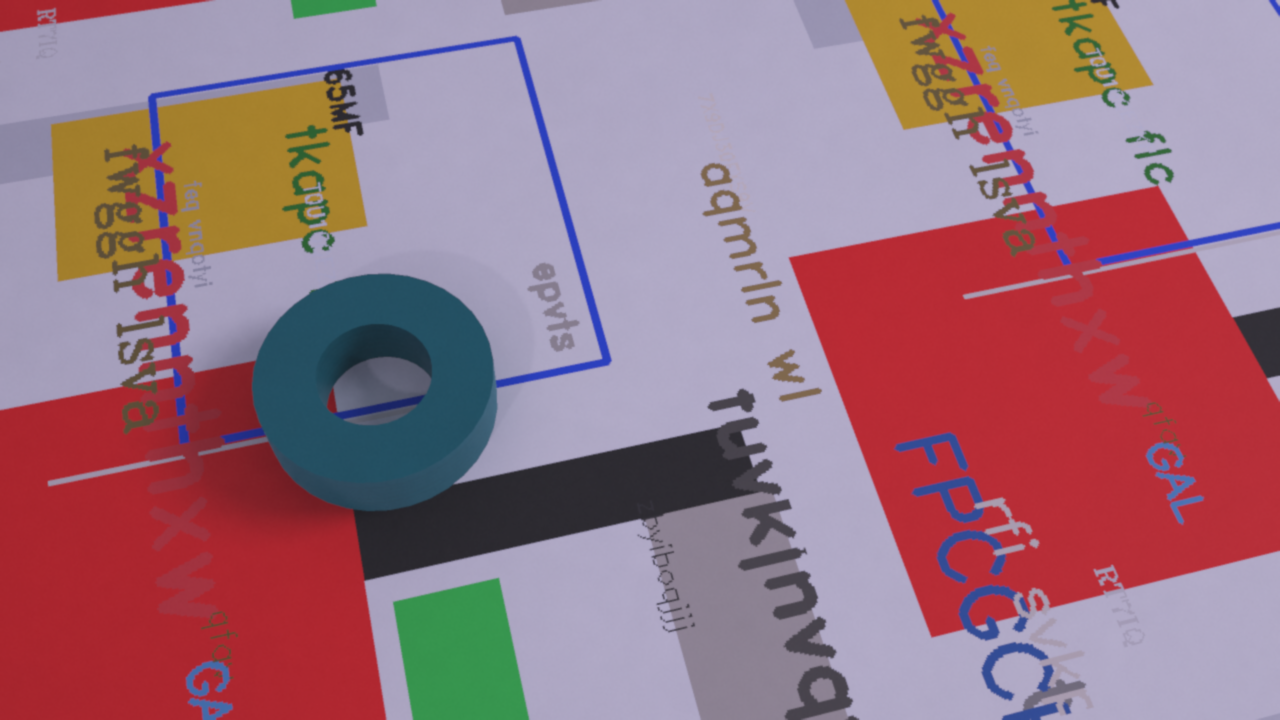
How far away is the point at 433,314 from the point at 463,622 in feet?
0.285

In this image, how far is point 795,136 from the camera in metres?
0.423

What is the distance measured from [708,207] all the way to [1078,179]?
4.89 inches

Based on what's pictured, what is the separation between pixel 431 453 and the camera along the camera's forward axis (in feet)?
1.114

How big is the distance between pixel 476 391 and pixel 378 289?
0.145ft

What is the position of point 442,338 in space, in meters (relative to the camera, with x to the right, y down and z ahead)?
(-0.056, -0.006, 0.357)

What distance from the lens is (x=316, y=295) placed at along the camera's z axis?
0.362 meters

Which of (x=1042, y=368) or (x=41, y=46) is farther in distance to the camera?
(x=41, y=46)

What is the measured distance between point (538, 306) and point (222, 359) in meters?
0.094

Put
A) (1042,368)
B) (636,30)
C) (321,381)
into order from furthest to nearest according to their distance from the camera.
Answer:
1. (636,30)
2. (1042,368)
3. (321,381)

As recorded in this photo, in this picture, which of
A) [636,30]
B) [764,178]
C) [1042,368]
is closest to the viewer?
[1042,368]

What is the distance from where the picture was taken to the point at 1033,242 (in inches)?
15.99

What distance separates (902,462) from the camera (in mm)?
366

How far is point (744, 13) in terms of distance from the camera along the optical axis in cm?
45.0

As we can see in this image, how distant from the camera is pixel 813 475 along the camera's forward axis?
36.2 cm

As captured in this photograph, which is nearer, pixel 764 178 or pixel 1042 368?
pixel 1042 368

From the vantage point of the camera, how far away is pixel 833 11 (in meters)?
0.452

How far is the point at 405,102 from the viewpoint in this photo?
0.423 meters

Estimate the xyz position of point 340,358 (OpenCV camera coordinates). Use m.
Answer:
(-0.086, 0.000, 0.365)

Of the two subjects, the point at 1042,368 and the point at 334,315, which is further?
the point at 1042,368

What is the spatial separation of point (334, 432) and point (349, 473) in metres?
0.013

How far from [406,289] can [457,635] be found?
0.099 m

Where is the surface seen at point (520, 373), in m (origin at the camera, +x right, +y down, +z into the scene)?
(-0.035, 0.004, 0.374)
